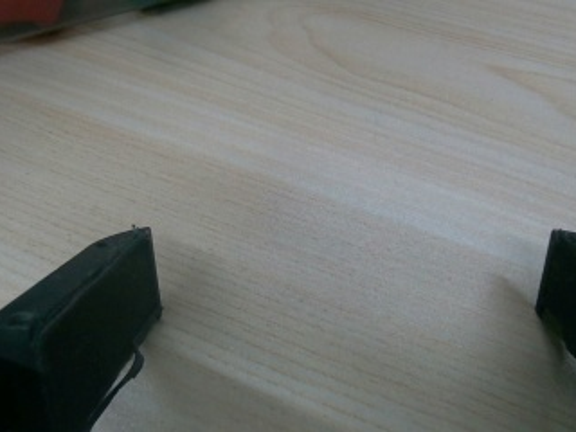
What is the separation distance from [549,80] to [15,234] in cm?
17.2

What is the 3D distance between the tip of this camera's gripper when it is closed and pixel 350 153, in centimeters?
2.6

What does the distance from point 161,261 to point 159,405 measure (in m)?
0.04

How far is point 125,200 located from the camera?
11.5 centimetres

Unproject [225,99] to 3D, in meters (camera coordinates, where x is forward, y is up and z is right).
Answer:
(0.130, 0.038, -0.020)

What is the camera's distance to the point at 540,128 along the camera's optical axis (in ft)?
0.39

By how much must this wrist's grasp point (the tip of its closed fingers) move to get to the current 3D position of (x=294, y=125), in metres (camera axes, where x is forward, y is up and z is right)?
(0.012, 0.035, -0.014)

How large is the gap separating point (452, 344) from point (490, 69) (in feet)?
0.31

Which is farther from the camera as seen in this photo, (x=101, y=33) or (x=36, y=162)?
(x=101, y=33)

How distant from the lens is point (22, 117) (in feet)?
0.43

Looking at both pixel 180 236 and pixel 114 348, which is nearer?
pixel 114 348

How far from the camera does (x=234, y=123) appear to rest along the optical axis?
0.412 ft

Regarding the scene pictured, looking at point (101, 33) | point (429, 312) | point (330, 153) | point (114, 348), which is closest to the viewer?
point (114, 348)

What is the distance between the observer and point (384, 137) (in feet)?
0.39

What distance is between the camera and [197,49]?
0.14 m

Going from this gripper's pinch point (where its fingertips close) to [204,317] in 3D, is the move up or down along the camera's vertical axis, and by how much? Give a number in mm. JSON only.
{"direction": "down", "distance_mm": 19}

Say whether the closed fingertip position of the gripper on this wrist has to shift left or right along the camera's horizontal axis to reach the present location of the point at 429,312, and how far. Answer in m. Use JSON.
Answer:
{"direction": "right", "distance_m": 0.019}

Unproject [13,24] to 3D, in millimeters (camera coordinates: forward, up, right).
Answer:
(140, 66, -94)

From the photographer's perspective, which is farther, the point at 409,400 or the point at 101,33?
the point at 101,33

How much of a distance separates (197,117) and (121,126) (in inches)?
0.94

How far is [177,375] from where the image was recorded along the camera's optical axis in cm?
9.2

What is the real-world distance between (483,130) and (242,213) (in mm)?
79

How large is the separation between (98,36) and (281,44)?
68mm

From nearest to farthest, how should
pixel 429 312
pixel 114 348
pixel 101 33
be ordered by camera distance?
1. pixel 114 348
2. pixel 429 312
3. pixel 101 33

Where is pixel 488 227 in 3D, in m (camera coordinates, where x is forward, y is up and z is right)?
(0.104, -0.003, 0.055)

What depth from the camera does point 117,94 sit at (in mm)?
134

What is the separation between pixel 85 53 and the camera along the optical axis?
0.14 meters
